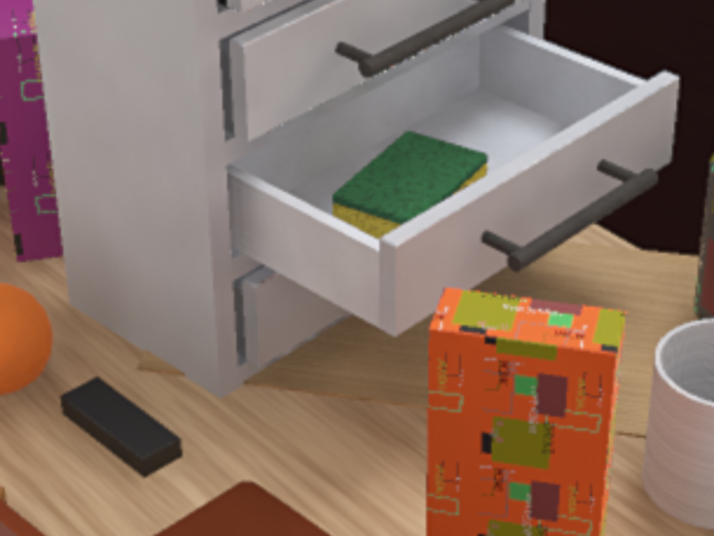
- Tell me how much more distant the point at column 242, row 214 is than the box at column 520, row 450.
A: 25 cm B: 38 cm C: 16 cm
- C
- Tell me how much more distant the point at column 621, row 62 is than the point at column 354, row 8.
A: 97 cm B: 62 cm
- B
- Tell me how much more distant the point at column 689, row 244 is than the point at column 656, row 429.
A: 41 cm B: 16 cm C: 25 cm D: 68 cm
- D
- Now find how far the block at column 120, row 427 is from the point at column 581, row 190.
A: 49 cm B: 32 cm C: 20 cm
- B
